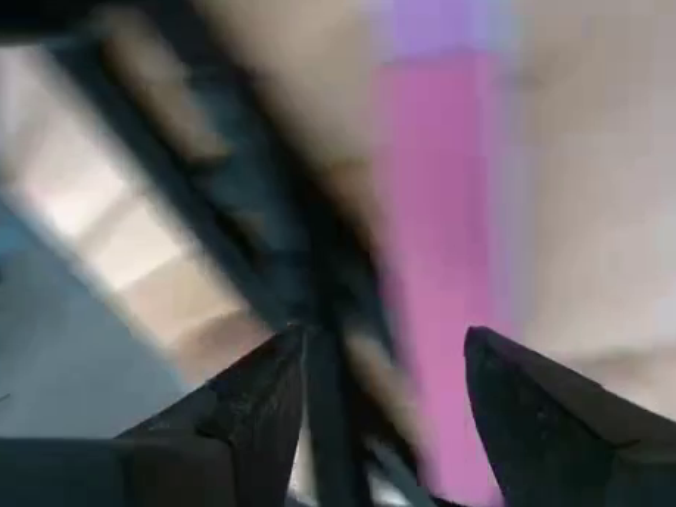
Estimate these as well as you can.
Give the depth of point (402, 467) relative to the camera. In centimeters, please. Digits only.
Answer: 26.5
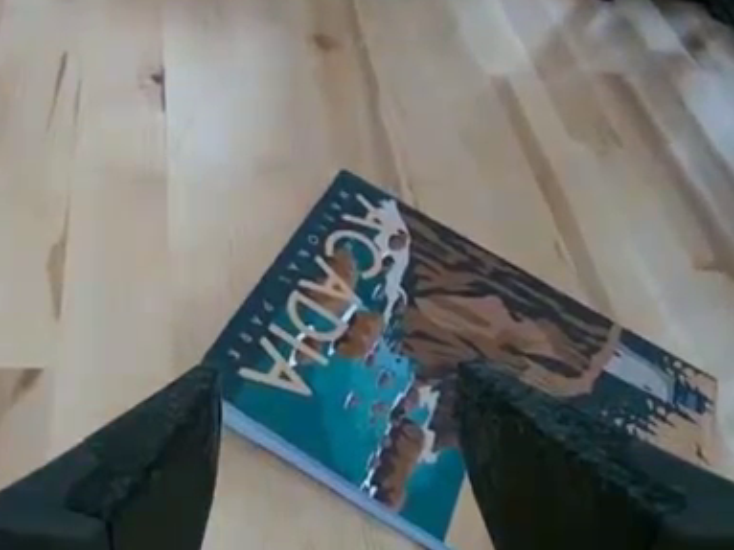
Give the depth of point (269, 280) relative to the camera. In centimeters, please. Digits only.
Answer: 27.6
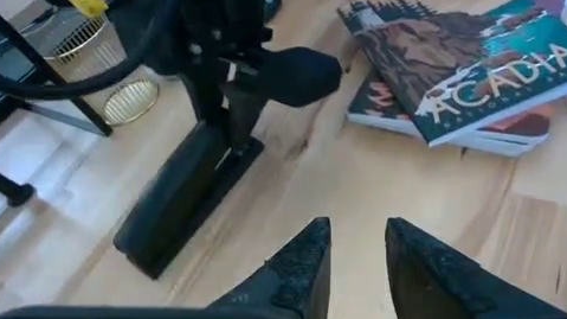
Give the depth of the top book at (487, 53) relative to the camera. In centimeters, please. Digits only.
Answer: 31.7
